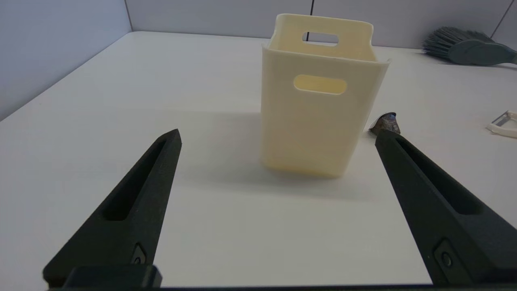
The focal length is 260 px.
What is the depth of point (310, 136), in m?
0.24
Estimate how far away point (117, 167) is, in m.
0.26
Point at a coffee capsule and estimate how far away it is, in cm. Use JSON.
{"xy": [386, 123], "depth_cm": 30.9}
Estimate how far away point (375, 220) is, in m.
0.23
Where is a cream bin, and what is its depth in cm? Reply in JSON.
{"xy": [321, 121], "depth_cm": 22.7}
